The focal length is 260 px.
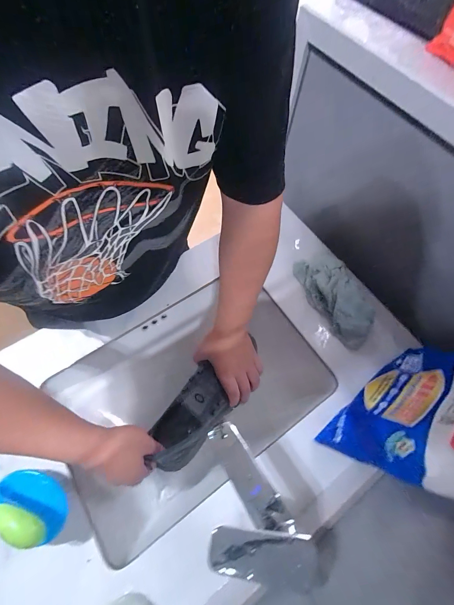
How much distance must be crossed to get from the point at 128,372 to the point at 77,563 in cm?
28.3

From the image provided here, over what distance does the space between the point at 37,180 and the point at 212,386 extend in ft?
1.15

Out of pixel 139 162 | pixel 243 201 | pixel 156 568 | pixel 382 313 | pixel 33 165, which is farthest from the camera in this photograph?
pixel 382 313

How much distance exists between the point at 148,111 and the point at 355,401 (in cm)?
46.0

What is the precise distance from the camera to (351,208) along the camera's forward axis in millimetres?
604

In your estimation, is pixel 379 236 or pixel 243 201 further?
pixel 379 236

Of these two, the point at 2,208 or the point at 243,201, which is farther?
the point at 243,201

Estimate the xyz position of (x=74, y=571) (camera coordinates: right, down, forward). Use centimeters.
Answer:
(-19.9, 35.1, 34.1)

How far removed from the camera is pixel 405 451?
0.984ft

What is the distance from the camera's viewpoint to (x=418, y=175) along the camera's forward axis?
420 mm

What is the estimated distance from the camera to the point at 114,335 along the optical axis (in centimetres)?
47.6

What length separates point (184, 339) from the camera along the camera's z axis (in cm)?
58.5

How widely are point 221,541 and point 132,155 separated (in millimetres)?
350

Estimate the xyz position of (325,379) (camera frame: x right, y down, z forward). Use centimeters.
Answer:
(17.4, 13.6, 46.1)

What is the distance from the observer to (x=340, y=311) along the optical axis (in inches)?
18.79

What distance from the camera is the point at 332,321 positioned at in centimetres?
48.4

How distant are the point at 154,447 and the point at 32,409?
0.17 metres

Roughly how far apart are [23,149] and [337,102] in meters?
0.67

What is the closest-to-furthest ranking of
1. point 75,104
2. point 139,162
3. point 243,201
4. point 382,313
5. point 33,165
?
point 75,104 → point 33,165 → point 139,162 → point 243,201 → point 382,313

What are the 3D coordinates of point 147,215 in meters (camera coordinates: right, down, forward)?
(-0.081, -0.088, 0.266)

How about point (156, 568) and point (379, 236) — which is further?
point (379, 236)

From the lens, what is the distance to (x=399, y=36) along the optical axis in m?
0.37

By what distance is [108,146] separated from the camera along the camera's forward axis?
19.9 centimetres
